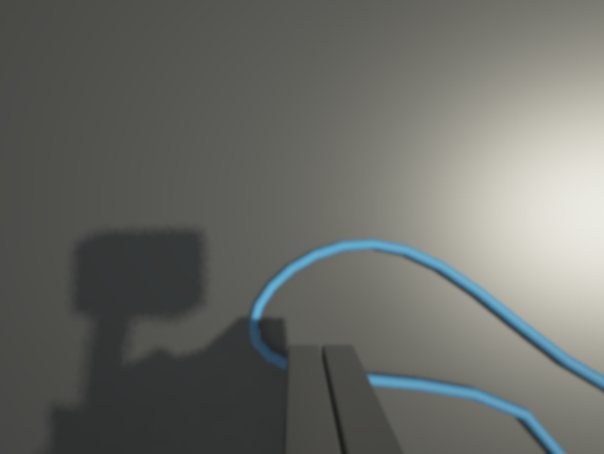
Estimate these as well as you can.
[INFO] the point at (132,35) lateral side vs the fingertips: left
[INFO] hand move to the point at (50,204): left by 111 mm, then up by 29 mm, then forward by 84 mm
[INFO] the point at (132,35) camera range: 166 mm
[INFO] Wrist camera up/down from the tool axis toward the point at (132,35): up
